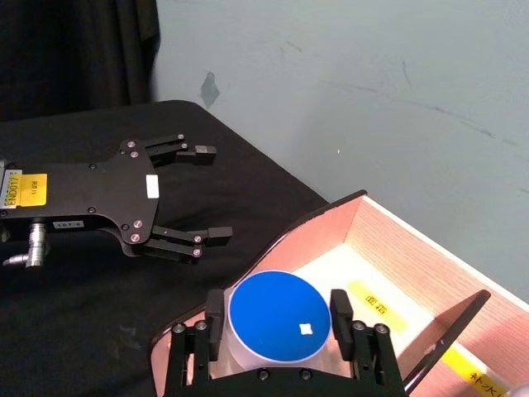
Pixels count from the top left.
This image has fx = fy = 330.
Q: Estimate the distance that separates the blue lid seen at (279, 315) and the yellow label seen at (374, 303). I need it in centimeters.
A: About 13.3cm.
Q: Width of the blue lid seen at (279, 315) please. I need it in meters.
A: About 0.044m.
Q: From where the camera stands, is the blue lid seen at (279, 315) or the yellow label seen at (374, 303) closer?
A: The blue lid.
